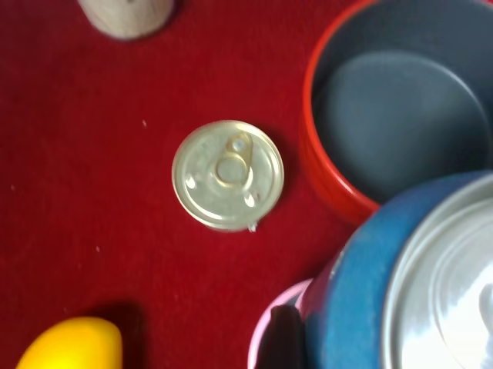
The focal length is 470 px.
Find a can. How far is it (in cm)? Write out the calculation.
Pixel: (228, 169)
Edge pixels: (183, 141), (272, 207)
Size in pixels = √((272 - 183)² + (207 - 141)²) = 111 px
True size ≈ 6.8 cm
Depth = focal length × true size / size in pixels = 470 × 6.8 / 111 = 28.8 cm
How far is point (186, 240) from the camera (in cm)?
30.2
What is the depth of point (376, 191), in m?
0.307
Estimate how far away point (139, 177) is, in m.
0.313
